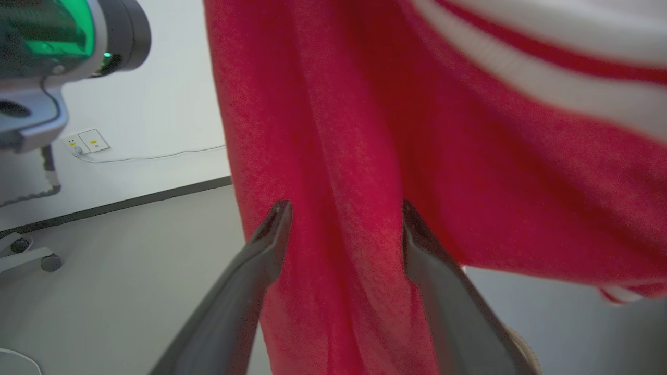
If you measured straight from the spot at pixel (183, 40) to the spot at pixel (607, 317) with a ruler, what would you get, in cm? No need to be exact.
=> 127
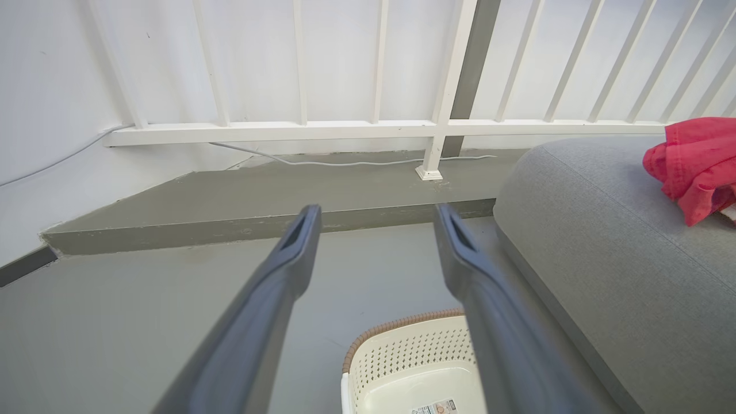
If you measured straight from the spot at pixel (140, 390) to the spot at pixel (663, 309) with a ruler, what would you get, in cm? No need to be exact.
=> 81
